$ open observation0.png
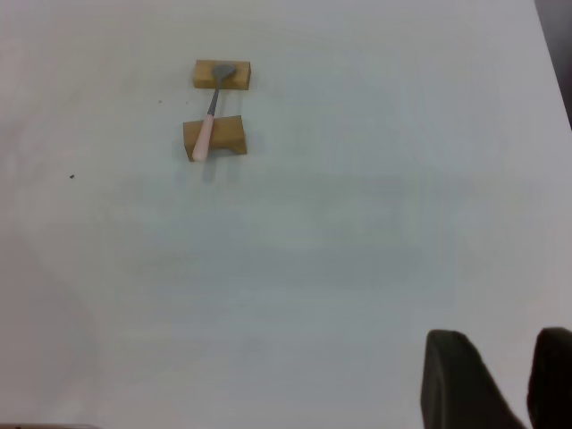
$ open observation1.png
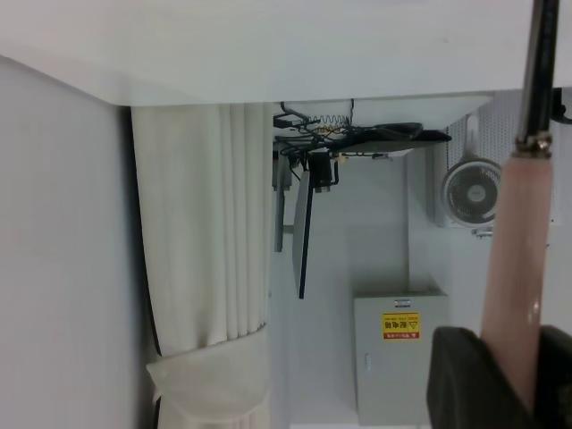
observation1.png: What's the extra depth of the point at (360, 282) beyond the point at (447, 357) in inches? By about 126.9 inches.
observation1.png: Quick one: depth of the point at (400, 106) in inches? The point at (400, 106) sits about 49.2 inches away.
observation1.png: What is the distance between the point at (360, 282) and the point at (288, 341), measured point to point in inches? Roughly 22.5 inches in a straight line.
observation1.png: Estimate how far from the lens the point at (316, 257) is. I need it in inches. The point at (316, 257) sits about 132.1 inches away.
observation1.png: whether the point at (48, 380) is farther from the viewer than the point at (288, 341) No
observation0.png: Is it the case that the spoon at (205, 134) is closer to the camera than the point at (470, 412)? No
